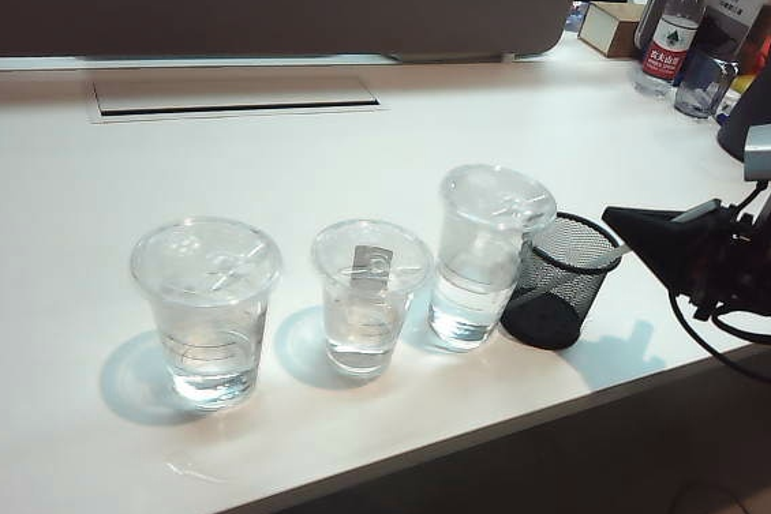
Query: Looking at the picture, what's the actual width of the small cup at (206, 271)? Use centimetres.
Result: 8.5 centimeters
Query: how long is the small cup at (206, 271) actually, not in the image
Use centimetres.
Result: 14.0 centimeters
